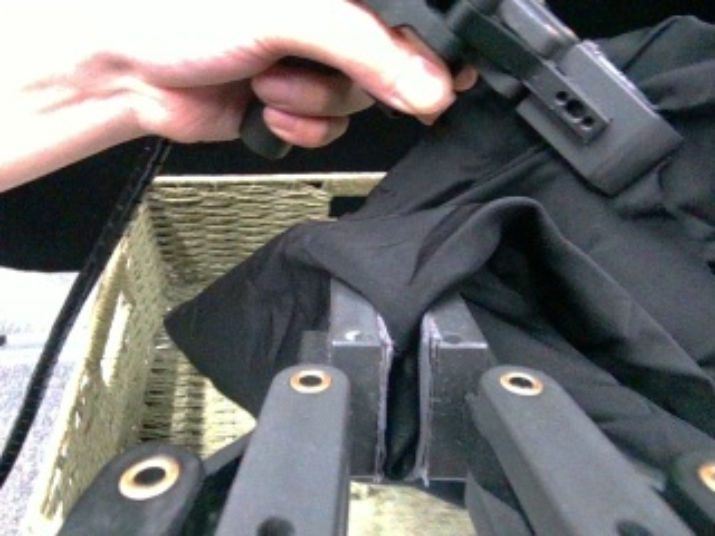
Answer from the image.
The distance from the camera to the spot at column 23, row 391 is 1076 millimeters.
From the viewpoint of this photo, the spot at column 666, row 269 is 134 millimeters away.
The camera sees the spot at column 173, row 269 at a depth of 424 millimeters.
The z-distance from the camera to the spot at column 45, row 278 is 1317 millimeters.
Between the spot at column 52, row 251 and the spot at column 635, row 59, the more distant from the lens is the spot at column 52, row 251.
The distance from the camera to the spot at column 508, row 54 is 131 millimeters.
